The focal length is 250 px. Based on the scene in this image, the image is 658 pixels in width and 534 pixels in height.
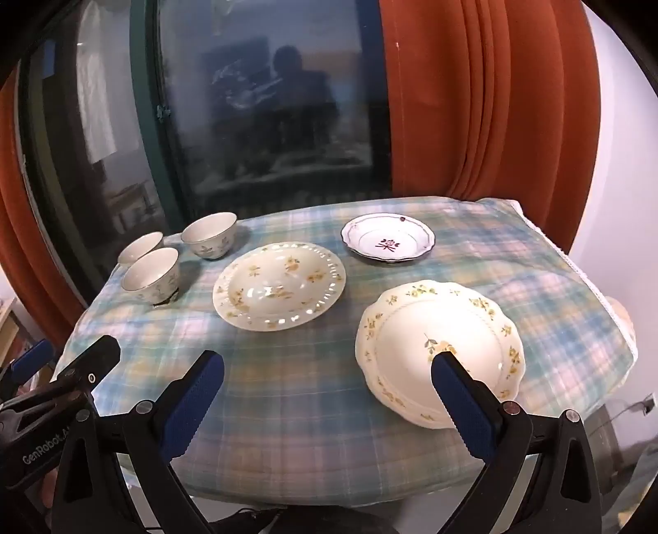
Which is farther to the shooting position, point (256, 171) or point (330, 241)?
point (256, 171)

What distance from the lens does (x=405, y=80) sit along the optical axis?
0.441 m

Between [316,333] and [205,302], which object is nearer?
[316,333]

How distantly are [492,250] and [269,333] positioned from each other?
1.507 ft

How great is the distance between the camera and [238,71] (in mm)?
508

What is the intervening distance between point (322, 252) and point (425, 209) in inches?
13.03

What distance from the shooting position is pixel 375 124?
2.138 feet

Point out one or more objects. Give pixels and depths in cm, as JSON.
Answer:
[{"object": "large yellow-flowered plate", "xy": [280, 286], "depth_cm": 40.6}, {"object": "red motif", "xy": [387, 241], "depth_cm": 48.1}, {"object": "scalloped cream plate", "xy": [436, 341], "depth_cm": 29.8}, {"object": "blue plaid cloth", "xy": [288, 394], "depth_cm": 26.6}]

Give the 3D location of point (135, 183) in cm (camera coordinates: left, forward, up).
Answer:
(77.7, 75.9, 40.0)

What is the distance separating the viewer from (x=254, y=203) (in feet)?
2.604

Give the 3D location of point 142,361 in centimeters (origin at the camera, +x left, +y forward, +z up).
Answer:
(28.4, 30.1, -12.4)

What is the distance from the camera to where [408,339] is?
30.5 centimetres

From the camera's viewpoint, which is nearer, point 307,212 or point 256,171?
point 307,212

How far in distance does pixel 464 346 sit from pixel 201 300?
1.353ft

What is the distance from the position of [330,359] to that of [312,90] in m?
0.700

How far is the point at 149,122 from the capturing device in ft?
1.638

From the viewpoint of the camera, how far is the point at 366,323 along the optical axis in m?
0.299

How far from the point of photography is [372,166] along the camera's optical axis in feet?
2.432
